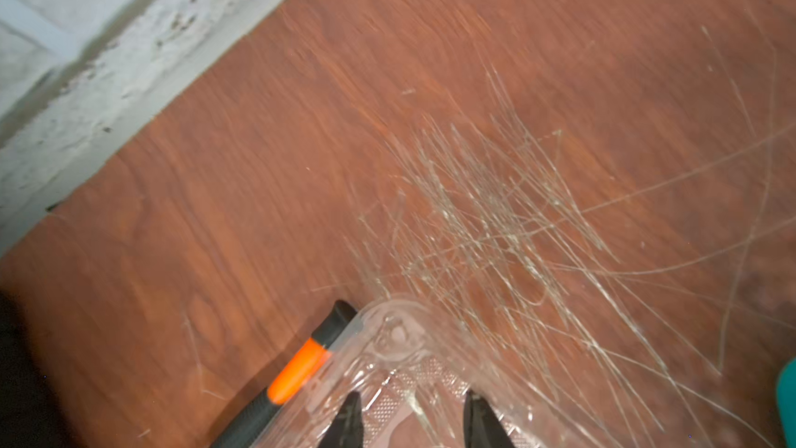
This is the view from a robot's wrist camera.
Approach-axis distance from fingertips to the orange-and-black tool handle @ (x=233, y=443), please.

about 2.6 centimetres

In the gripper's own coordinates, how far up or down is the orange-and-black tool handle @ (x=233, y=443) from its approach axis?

down: 5.8 centimetres

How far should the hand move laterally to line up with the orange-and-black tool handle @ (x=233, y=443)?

left: 8.8 centimetres

